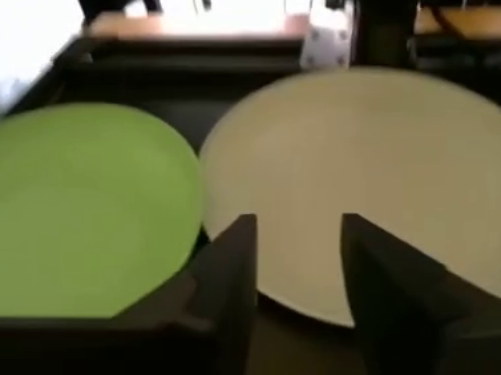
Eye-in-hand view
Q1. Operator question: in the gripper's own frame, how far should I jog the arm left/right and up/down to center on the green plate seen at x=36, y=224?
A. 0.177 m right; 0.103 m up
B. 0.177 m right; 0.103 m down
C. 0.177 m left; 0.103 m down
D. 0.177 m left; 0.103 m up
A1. C

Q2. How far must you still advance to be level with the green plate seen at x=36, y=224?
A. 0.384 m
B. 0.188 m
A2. B

